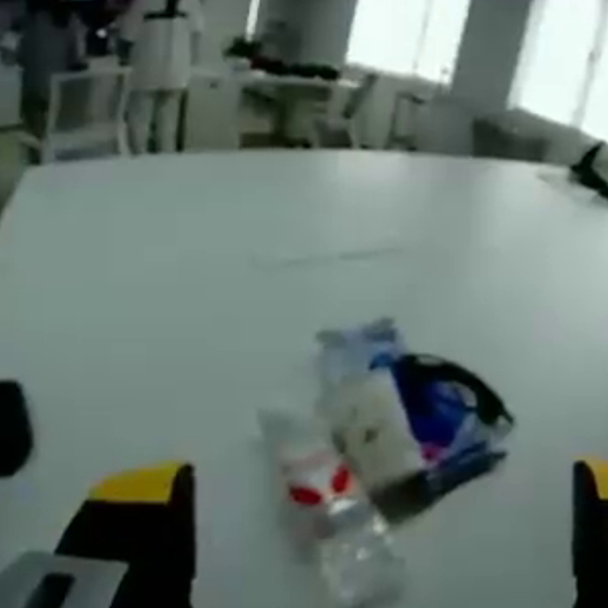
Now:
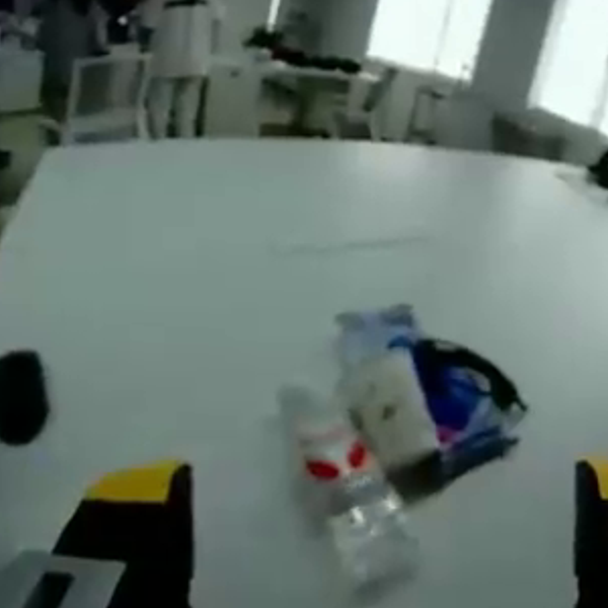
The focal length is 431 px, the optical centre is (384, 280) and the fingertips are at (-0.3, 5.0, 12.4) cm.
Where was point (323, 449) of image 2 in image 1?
[305, 475]
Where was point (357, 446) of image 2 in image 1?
[341, 470]
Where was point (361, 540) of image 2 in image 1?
[348, 563]
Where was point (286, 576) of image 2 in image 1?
[275, 600]
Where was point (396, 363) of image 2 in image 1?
[378, 385]
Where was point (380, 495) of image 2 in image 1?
[365, 518]
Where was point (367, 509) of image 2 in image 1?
[353, 533]
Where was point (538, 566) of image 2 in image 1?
[527, 579]
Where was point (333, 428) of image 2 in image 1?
[315, 453]
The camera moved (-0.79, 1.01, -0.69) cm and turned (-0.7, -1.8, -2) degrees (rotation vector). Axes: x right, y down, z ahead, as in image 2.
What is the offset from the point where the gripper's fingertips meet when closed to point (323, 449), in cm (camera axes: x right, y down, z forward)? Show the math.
Match in image 1: (305, 475)
Lens distortion: too large to triangulate
Estimated depth: about 28.7 cm
Right of the camera: about -4.4 cm
Down from the camera: about 12.0 cm
Offset = (right, down, depth) - fingertips = (-4.4, 12.0, 28.7) - (-0.3, 5.0, 12.4) = (-4.1, 7.0, 16.3) cm
Between the fingers? no
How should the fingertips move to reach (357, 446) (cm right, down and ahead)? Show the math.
Match in image 1: (341, 470)
Lens distortion: too large to triangulate
Estimated depth: about 29.0 cm
Right of the camera: about -1.9 cm
Down from the camera: about 11.9 cm
Offset = (right, down, depth) - fingertips = (-1.9, 11.9, 29.0) - (-0.3, 5.0, 12.4) = (-1.6, 6.9, 16.6) cm
Between the fingers? no
